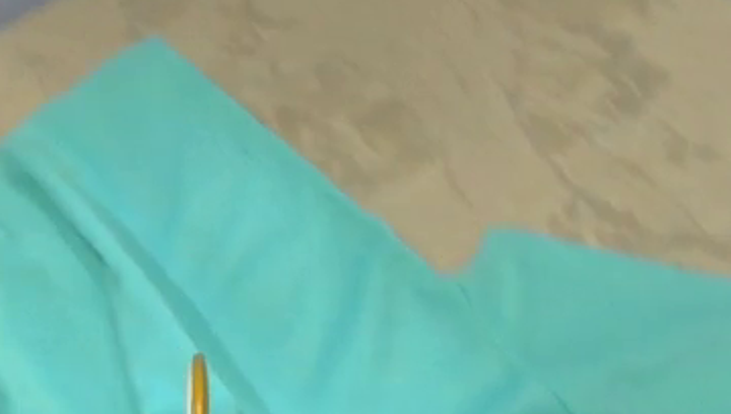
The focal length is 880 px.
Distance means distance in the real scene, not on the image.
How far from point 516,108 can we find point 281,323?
0.719 ft

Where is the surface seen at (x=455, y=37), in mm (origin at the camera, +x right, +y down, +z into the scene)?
(62, -121, 675)

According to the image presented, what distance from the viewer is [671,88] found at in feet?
2.005

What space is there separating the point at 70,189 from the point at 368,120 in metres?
0.221

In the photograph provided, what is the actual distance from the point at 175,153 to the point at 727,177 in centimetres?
35.8

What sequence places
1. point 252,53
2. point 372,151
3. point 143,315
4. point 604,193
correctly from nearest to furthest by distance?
point 143,315 → point 604,193 → point 372,151 → point 252,53

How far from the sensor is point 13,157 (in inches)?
26.03

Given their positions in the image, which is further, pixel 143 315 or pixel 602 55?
pixel 602 55

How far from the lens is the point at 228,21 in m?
0.733

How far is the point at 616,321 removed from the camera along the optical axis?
1.643 ft

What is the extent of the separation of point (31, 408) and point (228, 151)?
0.231m

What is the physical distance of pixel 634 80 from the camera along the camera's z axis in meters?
0.621

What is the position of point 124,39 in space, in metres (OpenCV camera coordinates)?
(-0.205, -0.142, 0.742)

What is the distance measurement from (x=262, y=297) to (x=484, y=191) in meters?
0.154

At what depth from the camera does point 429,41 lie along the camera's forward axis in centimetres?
67.7

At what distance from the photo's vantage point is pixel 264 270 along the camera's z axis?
0.560 metres

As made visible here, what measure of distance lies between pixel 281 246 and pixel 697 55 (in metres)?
0.298

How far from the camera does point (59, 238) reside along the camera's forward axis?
602 millimetres

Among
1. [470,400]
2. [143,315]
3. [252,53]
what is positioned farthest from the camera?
[252,53]

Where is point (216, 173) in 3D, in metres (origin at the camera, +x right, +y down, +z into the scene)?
(-0.107, -0.024, 0.622)

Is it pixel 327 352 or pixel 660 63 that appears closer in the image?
pixel 327 352

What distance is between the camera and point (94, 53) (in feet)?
2.423

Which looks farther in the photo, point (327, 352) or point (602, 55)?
point (602, 55)
